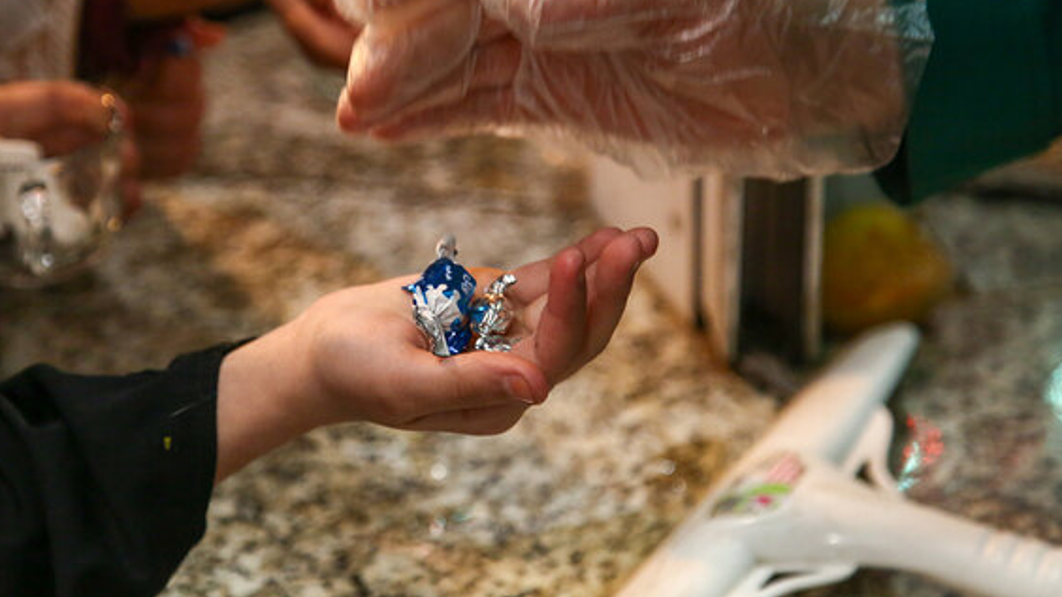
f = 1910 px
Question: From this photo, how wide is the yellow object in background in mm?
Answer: 57 millimeters

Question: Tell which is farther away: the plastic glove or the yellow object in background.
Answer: the yellow object in background

